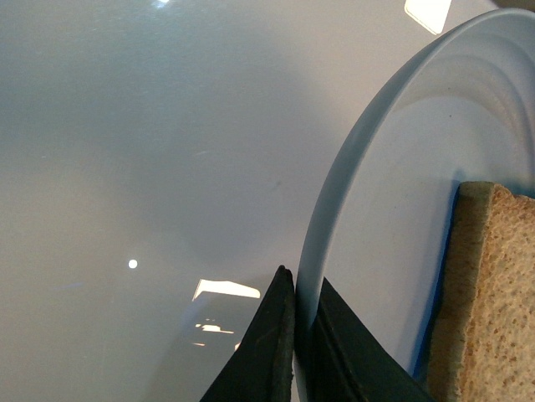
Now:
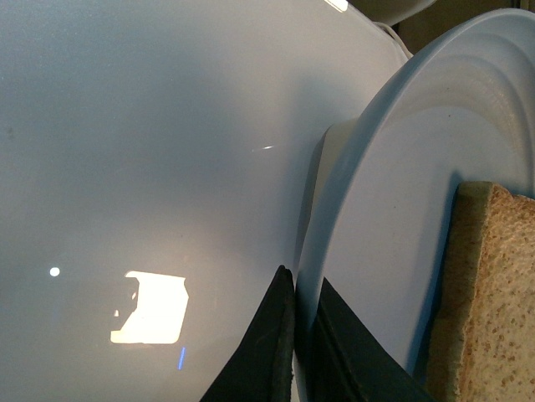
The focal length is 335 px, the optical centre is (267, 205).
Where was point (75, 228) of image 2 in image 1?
hidden
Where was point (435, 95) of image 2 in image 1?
moved
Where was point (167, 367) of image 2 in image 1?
out of view
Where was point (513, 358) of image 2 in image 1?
moved
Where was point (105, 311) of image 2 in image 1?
hidden
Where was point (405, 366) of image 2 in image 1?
moved
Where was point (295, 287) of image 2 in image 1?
on the gripper
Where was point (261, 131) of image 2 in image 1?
hidden
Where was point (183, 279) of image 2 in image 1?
hidden
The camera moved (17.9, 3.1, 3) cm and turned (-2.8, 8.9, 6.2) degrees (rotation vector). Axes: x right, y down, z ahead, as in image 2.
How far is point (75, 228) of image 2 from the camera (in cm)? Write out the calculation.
In image 1: hidden, so can't triangulate
Depth ≈ 31.5 cm
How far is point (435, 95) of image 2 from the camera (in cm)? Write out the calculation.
In image 1: it moved, so can't triangulate
Depth ≈ 13.0 cm
